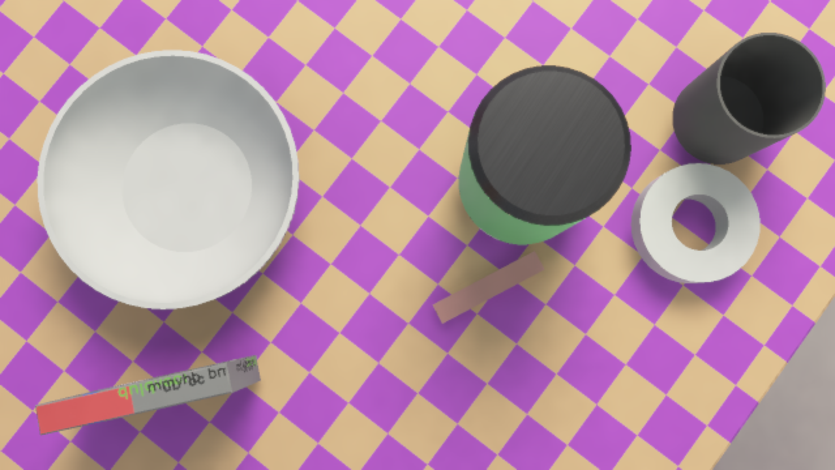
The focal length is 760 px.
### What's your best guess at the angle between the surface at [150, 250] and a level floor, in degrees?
28°

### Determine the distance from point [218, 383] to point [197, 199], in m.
0.122 metres

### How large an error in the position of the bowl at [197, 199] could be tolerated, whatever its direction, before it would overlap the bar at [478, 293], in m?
0.093 metres

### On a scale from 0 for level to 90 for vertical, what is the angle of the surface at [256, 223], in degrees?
33°

